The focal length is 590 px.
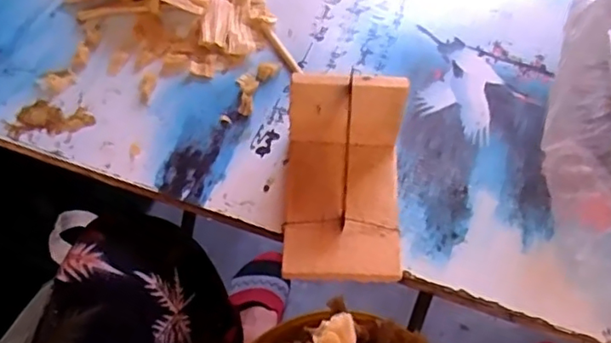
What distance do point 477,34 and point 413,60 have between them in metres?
0.063

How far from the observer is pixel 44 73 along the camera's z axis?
0.442 metres

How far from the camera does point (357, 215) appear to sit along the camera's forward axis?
0.375m

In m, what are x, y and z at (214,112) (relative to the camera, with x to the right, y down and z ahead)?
(-0.067, -0.043, 0.431)

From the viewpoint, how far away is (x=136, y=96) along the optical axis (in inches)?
17.19

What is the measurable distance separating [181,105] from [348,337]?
0.708 ft

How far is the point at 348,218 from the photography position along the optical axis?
0.373 m

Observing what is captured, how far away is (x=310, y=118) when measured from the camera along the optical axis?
38.3cm

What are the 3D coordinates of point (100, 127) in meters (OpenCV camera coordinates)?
(-0.146, -0.032, 0.422)

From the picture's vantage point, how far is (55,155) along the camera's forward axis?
0.407 metres

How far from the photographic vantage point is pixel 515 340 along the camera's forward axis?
0.823 m

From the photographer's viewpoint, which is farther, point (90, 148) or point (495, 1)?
point (495, 1)

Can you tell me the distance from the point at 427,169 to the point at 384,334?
9.41 inches

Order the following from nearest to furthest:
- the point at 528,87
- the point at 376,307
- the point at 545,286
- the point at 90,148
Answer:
the point at 545,286 < the point at 90,148 < the point at 528,87 < the point at 376,307

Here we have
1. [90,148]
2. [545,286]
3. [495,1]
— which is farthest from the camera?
[495,1]

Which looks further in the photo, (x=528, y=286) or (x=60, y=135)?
(x=60, y=135)

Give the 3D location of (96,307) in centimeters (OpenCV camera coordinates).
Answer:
(-13.3, 8.6, 37.4)

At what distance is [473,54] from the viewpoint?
47.3cm

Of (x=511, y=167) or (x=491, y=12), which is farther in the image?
(x=491, y=12)

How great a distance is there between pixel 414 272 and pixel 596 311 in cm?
11.1

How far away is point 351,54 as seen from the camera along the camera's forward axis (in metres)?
0.468

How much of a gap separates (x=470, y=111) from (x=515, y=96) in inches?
1.55

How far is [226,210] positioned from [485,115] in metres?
0.205
